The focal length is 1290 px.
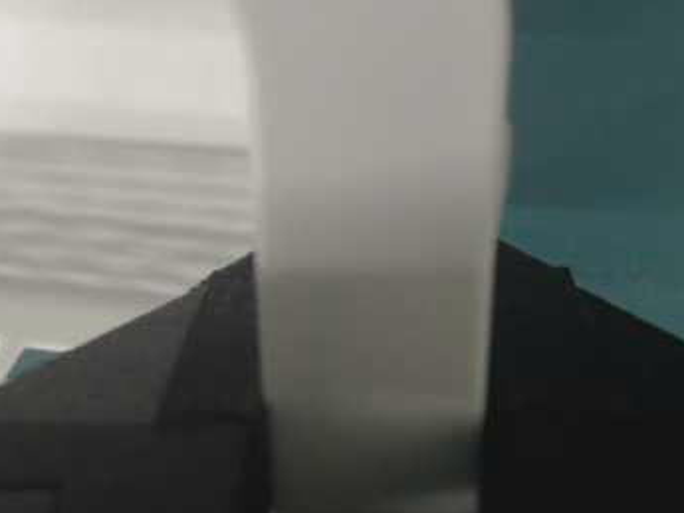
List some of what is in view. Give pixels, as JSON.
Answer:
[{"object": "basket", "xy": [6, 4]}]

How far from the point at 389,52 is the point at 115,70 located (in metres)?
0.147

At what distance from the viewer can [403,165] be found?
93 millimetres

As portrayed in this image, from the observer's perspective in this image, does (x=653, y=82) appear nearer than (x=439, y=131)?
No

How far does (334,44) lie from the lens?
9.0 centimetres

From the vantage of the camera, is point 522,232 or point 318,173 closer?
point 318,173

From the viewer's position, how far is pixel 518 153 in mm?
247

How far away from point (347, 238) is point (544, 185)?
158 millimetres

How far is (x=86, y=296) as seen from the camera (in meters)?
0.244

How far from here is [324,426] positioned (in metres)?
0.103

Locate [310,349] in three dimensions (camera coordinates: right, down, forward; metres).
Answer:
(-0.002, 0.007, 0.100)

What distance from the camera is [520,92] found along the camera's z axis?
24.0cm

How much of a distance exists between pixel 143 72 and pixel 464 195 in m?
0.144

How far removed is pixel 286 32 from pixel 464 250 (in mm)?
21

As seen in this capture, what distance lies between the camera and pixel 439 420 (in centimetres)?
10.1

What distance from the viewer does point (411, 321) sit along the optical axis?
0.321 ft

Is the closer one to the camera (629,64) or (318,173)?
(318,173)

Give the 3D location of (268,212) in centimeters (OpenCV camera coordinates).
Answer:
(-0.5, -0.3, 9.6)
